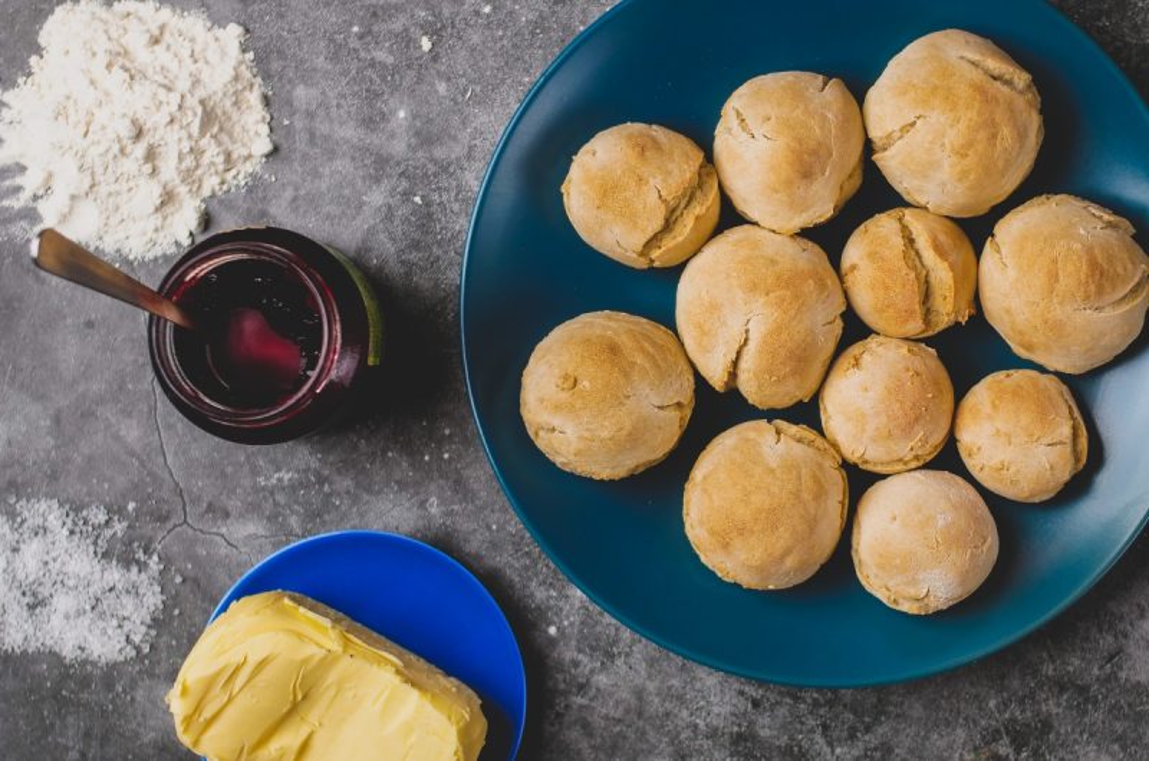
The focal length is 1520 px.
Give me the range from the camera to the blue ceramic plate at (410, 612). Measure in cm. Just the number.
58.9

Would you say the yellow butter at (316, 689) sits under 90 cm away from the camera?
Yes

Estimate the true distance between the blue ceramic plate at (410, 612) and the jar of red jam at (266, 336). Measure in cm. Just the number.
12.0

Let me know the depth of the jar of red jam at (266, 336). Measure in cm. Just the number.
56.1

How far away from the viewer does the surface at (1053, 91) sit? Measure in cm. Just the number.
54.9

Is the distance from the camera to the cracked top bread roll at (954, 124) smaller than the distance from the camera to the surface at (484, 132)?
Yes

